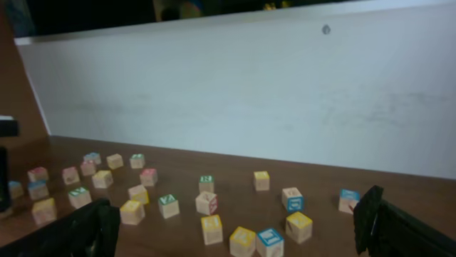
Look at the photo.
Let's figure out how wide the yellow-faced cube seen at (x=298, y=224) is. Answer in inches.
1.9 in.
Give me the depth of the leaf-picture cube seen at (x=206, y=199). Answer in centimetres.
44.6 cm.
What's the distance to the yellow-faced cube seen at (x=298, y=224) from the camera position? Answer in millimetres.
370 mm.
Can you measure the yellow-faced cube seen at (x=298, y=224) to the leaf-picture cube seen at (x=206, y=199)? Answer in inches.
6.8 in.
